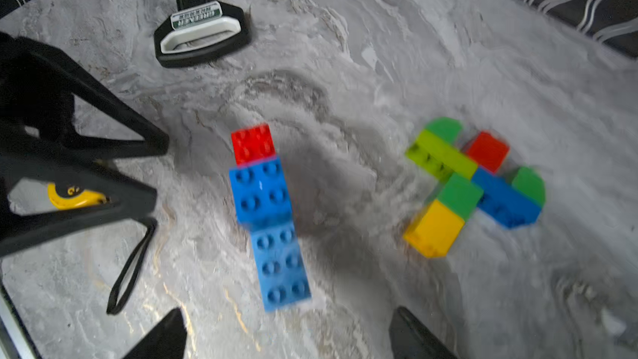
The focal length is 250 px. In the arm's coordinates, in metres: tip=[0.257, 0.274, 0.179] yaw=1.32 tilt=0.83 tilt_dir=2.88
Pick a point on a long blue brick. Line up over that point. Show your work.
Long blue brick: at (280, 268)
Spot straight below the gripper: (290, 309)
Offset right in the picture ≈ -0.007 m
Offset up in the picture ≈ 0.024 m
Picture right, in the arm's axes = (cos(yaw), sin(yaw)) = (cos(1.32), sin(1.32)) = (0.248, 0.969)
Picture up, in the arm's axes = (-sin(yaw), cos(yaw)) = (-0.969, 0.248)
Move = offset right × picture right + offset up × picture up = -0.007 × (0.248, 0.969) + 0.024 × (-0.969, 0.248) = (-0.025, -0.001) m
Goal = tip + move = (0.257, 0.274) + (-0.025, -0.001) = (0.232, 0.273) m
Distance to move = √((-0.025)² + (-0.001)²) = 0.025 m
Already lined up (within 0.02 m)? 0.025 ≥ 0.02, so no
